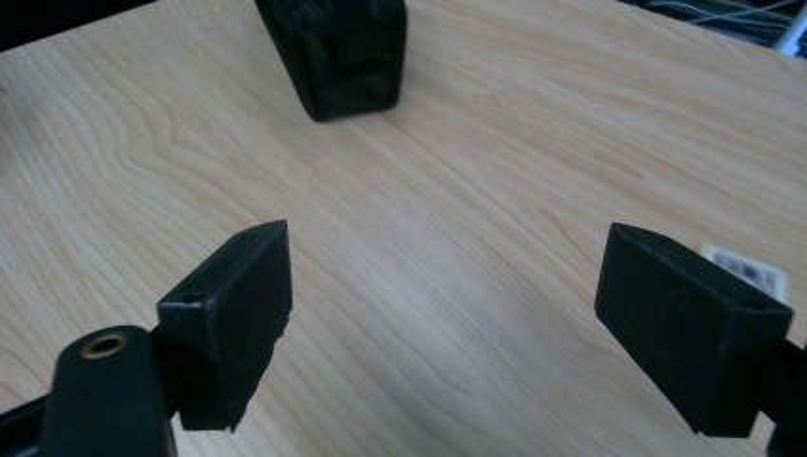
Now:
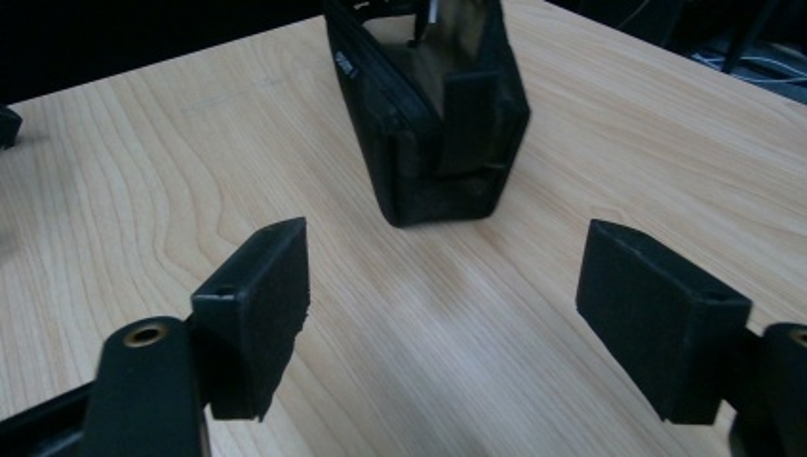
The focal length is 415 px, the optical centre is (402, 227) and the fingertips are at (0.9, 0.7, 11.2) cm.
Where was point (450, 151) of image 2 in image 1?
[346, 46]
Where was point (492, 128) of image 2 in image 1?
[372, 20]
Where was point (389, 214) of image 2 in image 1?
[311, 111]
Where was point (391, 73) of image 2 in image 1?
out of view
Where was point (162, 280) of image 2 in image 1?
[130, 178]
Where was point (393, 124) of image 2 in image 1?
[297, 25]
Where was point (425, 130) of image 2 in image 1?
[324, 29]
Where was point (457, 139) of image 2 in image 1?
[349, 33]
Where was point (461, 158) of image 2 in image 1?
[355, 51]
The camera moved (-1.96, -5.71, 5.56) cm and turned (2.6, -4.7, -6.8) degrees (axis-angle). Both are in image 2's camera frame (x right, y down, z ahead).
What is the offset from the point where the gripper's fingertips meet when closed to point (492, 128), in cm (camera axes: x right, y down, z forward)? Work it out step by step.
In image 1: (372, 20)
Lens distortion: small
Corrected for the turn = (372, 20) rotated by (-2.6, 4.7, 6.8) degrees = (429, 43)
Shift in y = 43 - 128 = -85 px
Pixels from centre = 43 - 227 = -184 px
Depth = (focal length · move down - pixels from centre · move ahead) / shift = (415 · (-5.71) - (-184) · 5.56) / (-85) = (-2369.65 - (-1023.04)) / (-85) = -1346.61 / (-85) = 15.8 cm
Right of the camera = (x - centre x) · depth / focal length = (492 - 402) · 15.8 / 415 = 3.4 cm
Down from the camera = (y - centre y) · depth / focal length = (128 - 227) · 15.8 / 415 = -3.8 cm
From the fingertips = (right, down, depth) - fingertips = (3.4, -3.8, 15.8) - (0.9, 0.7, 11.2) = (2.5, -4.5, 4.6) cm
If I closed now, would that point be between the fingertips? no
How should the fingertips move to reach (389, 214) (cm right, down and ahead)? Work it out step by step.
In image 1: (311, 111)
Lens distortion: small
Corrected for the turn = (311, 111) rotated by (-2.6, 4.7, 6.8) degrees = (360, 125)
Shift in y = 125 - 214 = -89 px
Pixels from centre = 125 - 227 = -102 px
Depth = (focal length · move down - pixels from centre · move ahead) / shift = (415 · (-5.71) - (-102) · 5.56) / (-89) = (-2369.65 - (-567.12)) / (-89) = -1802.53 / (-89) = 20.3 cm
Right of the camera = (x - centre x) · depth / focal length = (389 - 402) · 20.3 / 415 = -0.6 cm
Down from the camera = (y - centre y) · depth / focal length = (214 - 227) · 20.3 / 415 = -0.6 cm
From the fingertips = (right, down, depth) - fingertips = (-0.6, -0.6, 20.3) - (0.9, 0.7, 11.2) = (-1.5, -1.3, 9.1) cm
If I closed now, would that point be between the fingertips? no
